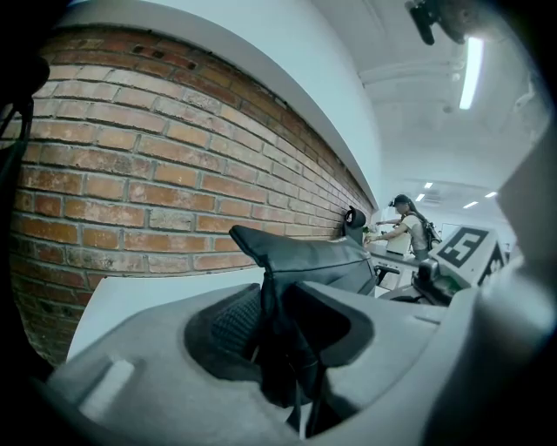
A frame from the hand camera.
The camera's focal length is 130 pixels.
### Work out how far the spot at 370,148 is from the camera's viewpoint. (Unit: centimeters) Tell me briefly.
The z-distance from the camera to the spot at 370,148 is 109.3 cm.

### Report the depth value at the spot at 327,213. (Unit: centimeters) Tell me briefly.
The spot at 327,213 has a depth from the camera of 84.8 cm.

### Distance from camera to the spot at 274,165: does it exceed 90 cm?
nope

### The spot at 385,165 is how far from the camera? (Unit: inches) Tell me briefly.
The depth of the spot at 385,165 is 84.8 in.

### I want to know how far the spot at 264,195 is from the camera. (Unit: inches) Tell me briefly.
Looking through the camera, the spot at 264,195 is about 18.7 in away.

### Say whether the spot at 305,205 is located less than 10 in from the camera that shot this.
nope

